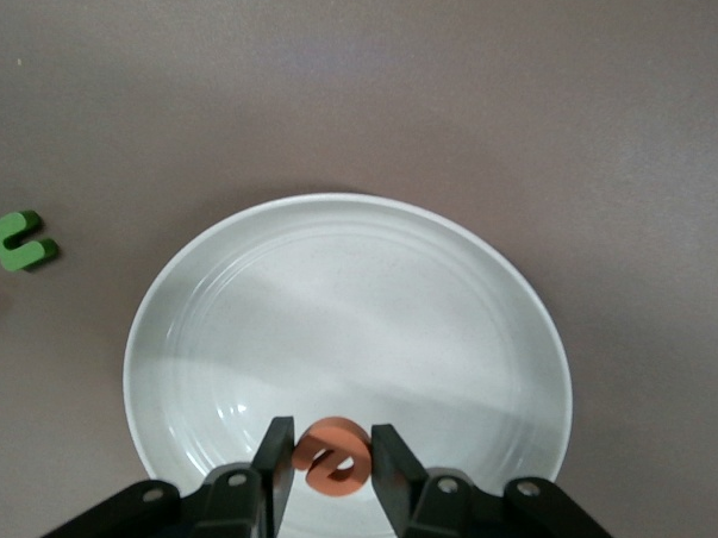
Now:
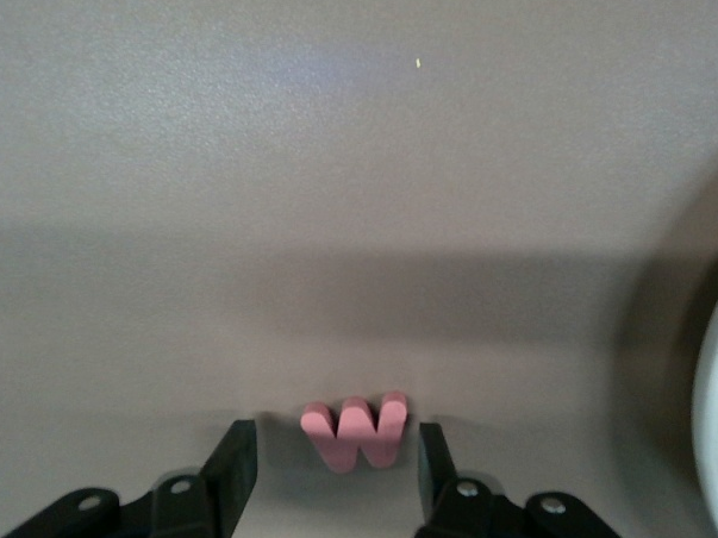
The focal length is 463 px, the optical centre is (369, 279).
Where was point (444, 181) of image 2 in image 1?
[30, 150]
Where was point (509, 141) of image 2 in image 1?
[76, 138]
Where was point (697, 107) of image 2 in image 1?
[204, 159]
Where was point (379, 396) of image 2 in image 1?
out of view
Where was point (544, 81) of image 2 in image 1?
[105, 105]
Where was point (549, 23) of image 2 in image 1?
[113, 66]
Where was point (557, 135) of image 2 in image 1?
[110, 145]
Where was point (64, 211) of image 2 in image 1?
out of view
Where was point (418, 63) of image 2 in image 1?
[19, 61]
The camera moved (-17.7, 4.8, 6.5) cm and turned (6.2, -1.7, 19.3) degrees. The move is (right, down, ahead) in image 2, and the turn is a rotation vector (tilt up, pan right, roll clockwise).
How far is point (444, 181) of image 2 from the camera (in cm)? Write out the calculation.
Same point in image 1: (30, 150)
Lens distortion: small
With the camera's turn undone = (30, 150) rotated by (-6.2, 1.7, -19.3) degrees = (39, 316)
Disparity in x = 39 − 444 = -405 px
Pixels from centre = 39 − 369 = -330 px
Depth = (focal length × move right − pixels from centre × move ahead) ÷ disparity = (463 × (-17.7) − (-330) × 6.5) ÷ (-405) = (-8195.1 − (-2145)) ÷ (-405) = -6050.1 ÷ (-405) = 14.9 cm
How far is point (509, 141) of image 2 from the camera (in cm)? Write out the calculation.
Same point in image 1: (76, 138)
Lens distortion: small
With the camera's turn undone = (76, 138) rotated by (-6.2, 1.7, -19.3) degrees = (78, 290)
Disparity in x = 78 − 509 = -431 px
Pixels from centre = 78 − 369 = -291 px
Depth = (focal length × move right − pixels from centre × move ahead) ÷ disparity = (463 × (-17.7) − (-291) × 6.5) ÷ (-431) = (-8195.1 − (-1891.5)) ÷ (-431) = -6303.6 ÷ (-431) = 14.6 cm
